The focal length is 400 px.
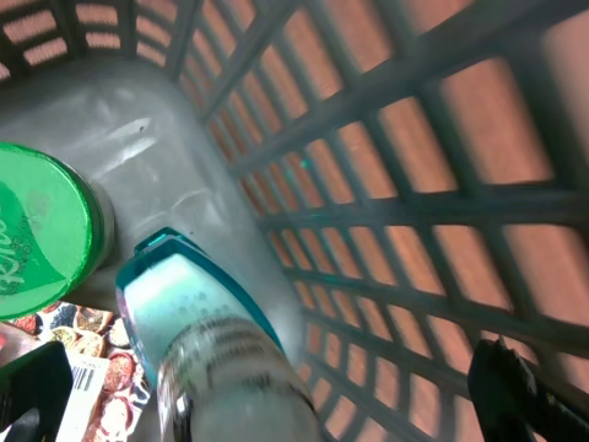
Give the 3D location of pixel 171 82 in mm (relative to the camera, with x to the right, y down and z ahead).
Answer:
(-70, -78, 221)

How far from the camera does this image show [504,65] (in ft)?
0.235

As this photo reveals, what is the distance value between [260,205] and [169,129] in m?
0.073

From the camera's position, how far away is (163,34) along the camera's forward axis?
184 mm

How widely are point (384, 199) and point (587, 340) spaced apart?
2.34 inches

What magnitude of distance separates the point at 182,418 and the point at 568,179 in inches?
3.32

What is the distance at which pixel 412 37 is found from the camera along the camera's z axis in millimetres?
84

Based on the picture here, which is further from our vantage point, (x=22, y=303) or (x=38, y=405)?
(x=22, y=303)

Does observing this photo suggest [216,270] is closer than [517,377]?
No

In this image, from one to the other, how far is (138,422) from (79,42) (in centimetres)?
20.4

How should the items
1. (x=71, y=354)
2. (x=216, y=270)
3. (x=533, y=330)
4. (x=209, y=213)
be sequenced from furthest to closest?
(x=209, y=213) → (x=71, y=354) → (x=216, y=270) → (x=533, y=330)

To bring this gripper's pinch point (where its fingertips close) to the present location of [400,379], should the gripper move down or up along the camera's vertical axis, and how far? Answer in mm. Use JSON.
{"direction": "down", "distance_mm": 34}

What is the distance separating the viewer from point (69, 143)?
21.5cm

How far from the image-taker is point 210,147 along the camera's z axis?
0.757 feet

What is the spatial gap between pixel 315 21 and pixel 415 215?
5.9 centimetres

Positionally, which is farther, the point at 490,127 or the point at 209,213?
the point at 209,213

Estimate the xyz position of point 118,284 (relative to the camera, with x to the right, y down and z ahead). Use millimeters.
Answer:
(-52, 19, 115)

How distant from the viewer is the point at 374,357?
0.187 meters

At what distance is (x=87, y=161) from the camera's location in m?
0.219

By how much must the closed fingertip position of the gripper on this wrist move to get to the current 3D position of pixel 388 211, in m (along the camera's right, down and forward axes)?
(0.035, -0.037, 0.030)

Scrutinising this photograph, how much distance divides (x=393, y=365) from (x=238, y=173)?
12.4cm

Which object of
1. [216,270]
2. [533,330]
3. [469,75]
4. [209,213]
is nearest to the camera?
[469,75]

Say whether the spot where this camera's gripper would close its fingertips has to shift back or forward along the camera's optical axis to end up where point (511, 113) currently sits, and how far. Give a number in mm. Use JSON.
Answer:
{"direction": "back", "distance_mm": 19}

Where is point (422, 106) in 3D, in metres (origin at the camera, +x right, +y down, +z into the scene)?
(0.029, -0.026, 0.092)

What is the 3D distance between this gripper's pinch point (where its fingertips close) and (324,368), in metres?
0.141

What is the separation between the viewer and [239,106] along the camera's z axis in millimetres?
173

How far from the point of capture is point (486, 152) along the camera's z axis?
85mm
